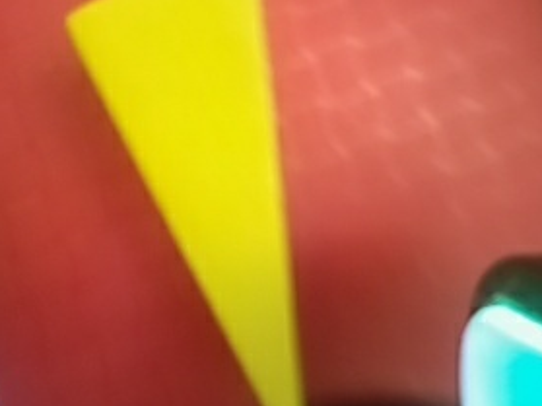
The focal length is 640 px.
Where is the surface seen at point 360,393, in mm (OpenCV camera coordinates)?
(15, 31, 110)

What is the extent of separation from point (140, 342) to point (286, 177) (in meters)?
0.04

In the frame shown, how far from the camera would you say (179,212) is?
7.6cm

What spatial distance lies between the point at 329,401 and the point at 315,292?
18mm

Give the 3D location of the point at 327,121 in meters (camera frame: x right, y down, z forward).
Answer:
(0.010, -0.014, 0.108)

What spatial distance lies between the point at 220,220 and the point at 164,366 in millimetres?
40

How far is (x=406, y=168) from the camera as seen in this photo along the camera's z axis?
0.359 ft

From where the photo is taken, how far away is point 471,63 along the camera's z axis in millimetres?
110

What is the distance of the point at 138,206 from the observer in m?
0.10

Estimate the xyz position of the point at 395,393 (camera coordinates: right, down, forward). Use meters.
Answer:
(0.021, 0.032, 0.110)

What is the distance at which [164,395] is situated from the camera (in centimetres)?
10.6

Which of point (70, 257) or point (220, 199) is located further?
point (70, 257)

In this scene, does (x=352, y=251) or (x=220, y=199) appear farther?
(x=352, y=251)

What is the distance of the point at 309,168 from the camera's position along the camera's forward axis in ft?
0.35

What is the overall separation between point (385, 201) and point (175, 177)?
45mm

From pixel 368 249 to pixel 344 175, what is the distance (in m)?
0.01

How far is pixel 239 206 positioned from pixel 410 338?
0.160 ft

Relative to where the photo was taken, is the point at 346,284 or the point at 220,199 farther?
the point at 346,284

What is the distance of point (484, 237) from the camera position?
0.11 meters

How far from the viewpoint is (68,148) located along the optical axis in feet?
0.34

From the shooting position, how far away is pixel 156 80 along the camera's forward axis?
7.6cm
